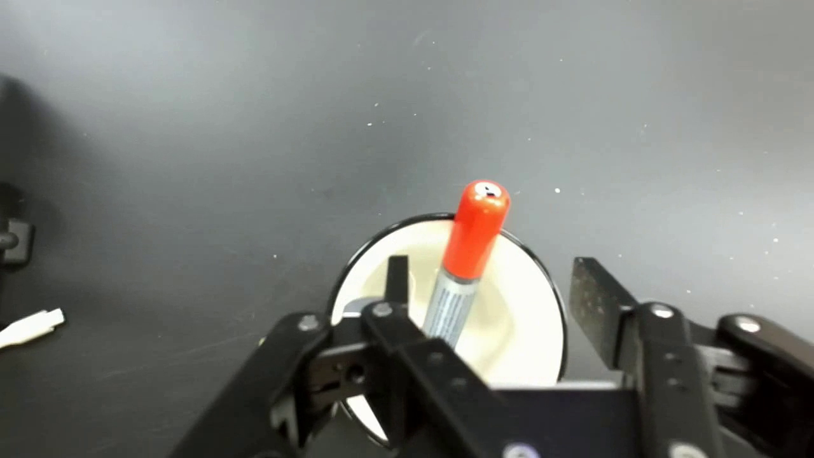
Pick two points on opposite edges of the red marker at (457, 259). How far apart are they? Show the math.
Actual span ≈ 1.7 cm
Edges: (443, 254), (484, 269)
Apparent span = sqrt((484 - 443)^2 + (269 - 254)^2) = 44 px
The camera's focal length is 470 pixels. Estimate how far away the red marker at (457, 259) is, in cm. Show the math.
Depth = focal length * actual span / apparent span = 470 * 1.7 / 44 = 18.2 cm
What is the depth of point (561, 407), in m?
0.091
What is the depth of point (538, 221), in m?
0.282
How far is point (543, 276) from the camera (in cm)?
18.1
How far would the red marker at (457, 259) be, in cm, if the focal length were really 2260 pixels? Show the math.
Depth = focal length * actual span / apparent span = 2260 * 1.7 / 44 = 87.3 cm
